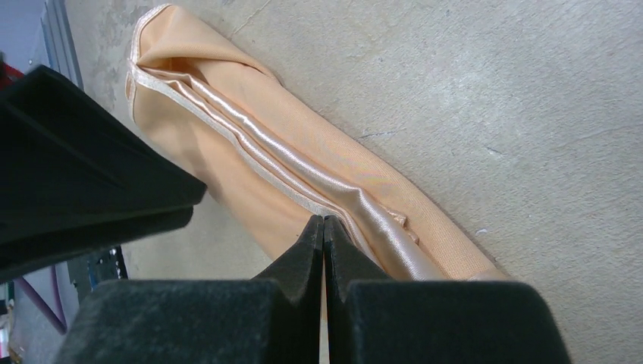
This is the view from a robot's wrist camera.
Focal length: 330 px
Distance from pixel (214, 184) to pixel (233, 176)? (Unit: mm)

My estimate is 15 mm.

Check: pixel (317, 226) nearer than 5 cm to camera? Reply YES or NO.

NO

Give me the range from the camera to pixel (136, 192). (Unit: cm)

It's 14.0 cm away.

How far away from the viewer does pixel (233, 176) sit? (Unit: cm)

Its depth is about 18.8 cm.

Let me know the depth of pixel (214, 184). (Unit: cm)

Looks like 19.5 cm.

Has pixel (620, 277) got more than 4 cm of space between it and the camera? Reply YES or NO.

YES

